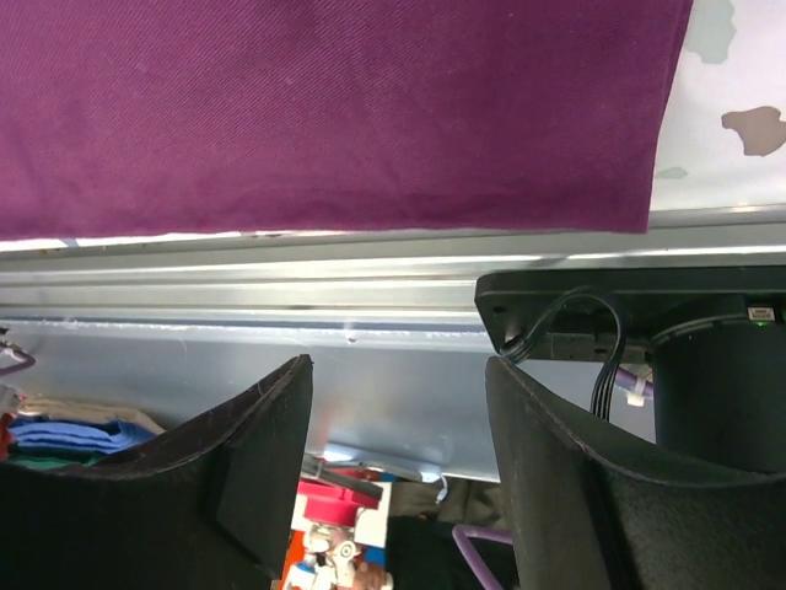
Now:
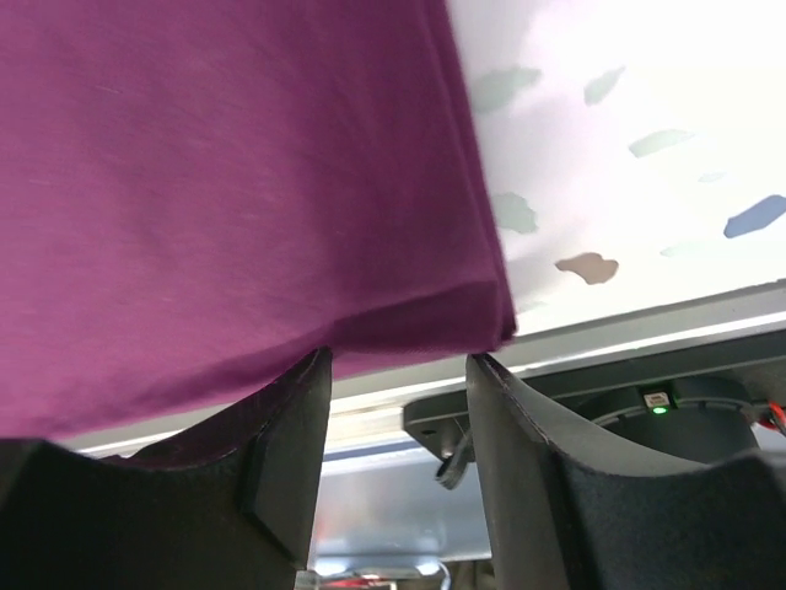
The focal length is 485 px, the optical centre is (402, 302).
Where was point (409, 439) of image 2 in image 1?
[471, 319]
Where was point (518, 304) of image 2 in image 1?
[658, 170]
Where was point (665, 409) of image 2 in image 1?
[767, 324]
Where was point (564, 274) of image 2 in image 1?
[725, 134]
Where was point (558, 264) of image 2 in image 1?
[725, 118]
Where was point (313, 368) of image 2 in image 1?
on the gripper
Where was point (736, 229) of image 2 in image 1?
out of view
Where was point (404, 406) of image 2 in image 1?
[479, 278]
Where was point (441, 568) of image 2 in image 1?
[441, 479]
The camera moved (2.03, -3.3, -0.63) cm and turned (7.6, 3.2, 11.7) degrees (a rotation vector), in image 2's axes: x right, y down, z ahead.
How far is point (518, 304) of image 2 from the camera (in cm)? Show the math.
In image 1: (658, 170)
Lens distortion: small
With the camera's turn undone = (658, 170) rotated by (-7.6, -3.2, -11.7) degrees = (593, 196)
Disparity in y = 196 - 304 = -108 px
Pixels from centre = 196 - 302 = -106 px
Depth = (focal length * move down - pixels from centre * move ahead) / disparity = (485 * (-3.3) - (-106) * (-0.63)) / (-108) = (-1600.5 - 66.78) / (-108) = -1667.28 / (-108) = 15.4 cm
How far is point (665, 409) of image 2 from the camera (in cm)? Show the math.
In image 1: (767, 324)
Lens distortion: small
With the camera's turn undone = (767, 324) rotated by (-7.6, -3.2, -11.7) degrees = (731, 317)
Disparity in y = 317 - 409 = -92 px
Pixels from centre = 317 - 302 = 15 px
Depth = (focal length * move down - pixels from centre * move ahead) / disparity = (485 * (-3.3) - 15 * (-0.63)) / (-92) = (-1600.5 - (-9.45)) / (-92) = -1591.05 / (-92) = 17.3 cm
